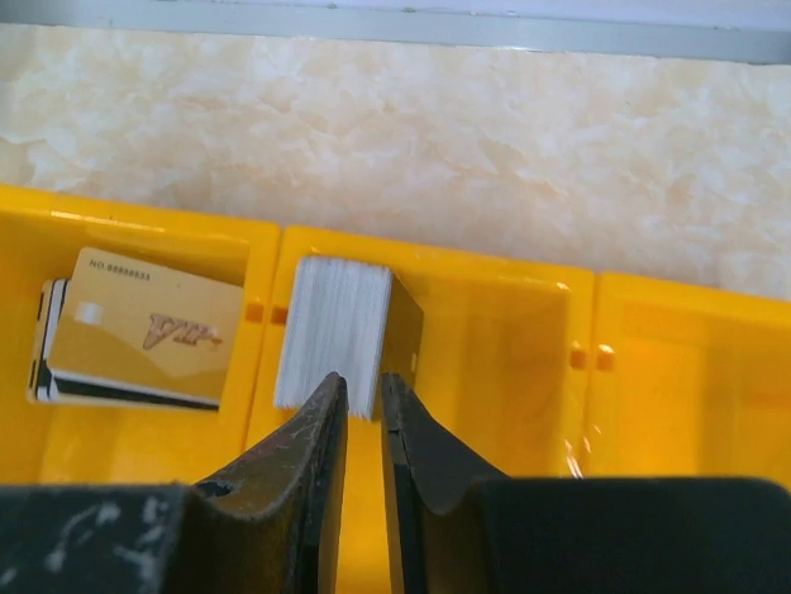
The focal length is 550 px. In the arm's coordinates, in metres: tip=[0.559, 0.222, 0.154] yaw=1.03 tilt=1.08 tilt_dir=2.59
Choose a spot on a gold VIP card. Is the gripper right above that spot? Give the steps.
Gold VIP card: at (146, 329)
Where the gripper would land: (364, 401)
Gap right in the image ~ -0.096 m
Gap up in the image ~ 0.029 m
Image right, in the arm's axes = (cos(yaw), sin(yaw)) = (cos(1.03), sin(1.03)) = (0.515, 0.857)
Image up, in the arm's axes = (-sin(yaw), cos(yaw)) = (-0.857, 0.515)
Move = gap right * image right + gap up * image up = -0.096 * (0.515, 0.857) + 0.029 * (-0.857, 0.515) = (-0.074, -0.067) m
Goal = tip + move = (0.559, 0.222) + (-0.074, -0.067) = (0.485, 0.155) m
Distance to move = sqrt((-0.074)**2 + (-0.067)**2) = 0.100 m
Lined up (within 0.02 m)? 0.100 >= 0.02, so no
